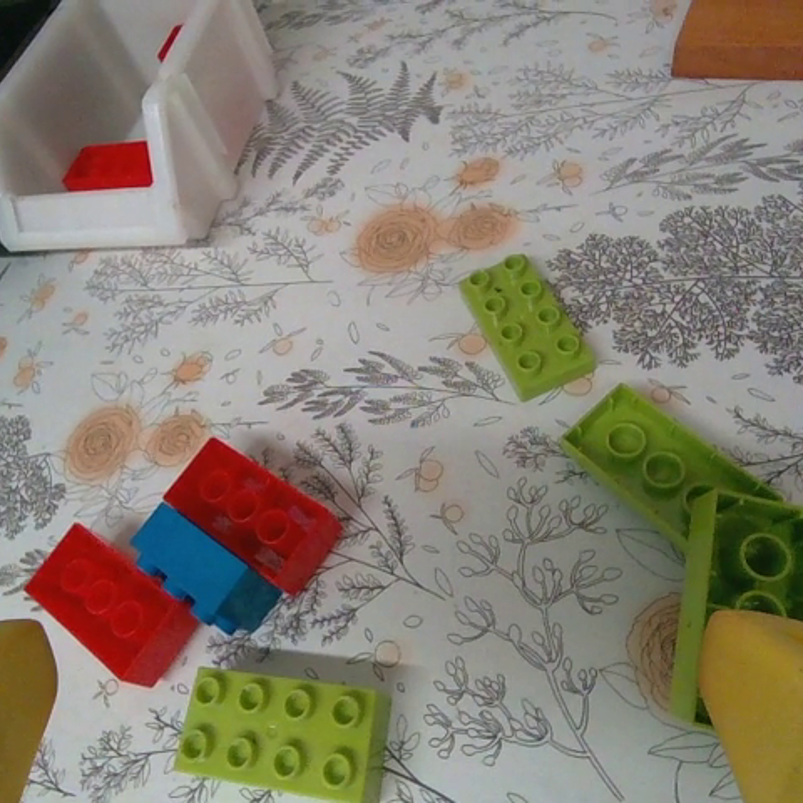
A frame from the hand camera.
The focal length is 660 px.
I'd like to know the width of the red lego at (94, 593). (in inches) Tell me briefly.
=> The width of the red lego at (94, 593) is 1.3 inches.
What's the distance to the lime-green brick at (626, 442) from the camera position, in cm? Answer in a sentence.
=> Along the camera's viewing axis, the lime-green brick at (626, 442) is 22.8 centimeters out.
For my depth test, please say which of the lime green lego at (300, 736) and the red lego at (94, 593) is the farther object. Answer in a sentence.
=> When the lime green lego at (300, 736) and the red lego at (94, 593) are compared by camera distance, the farther is the red lego.
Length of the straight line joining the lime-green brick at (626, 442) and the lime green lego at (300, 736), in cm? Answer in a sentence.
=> The lime-green brick at (626, 442) and the lime green lego at (300, 736) sit about 14.5 centimeters from each other.
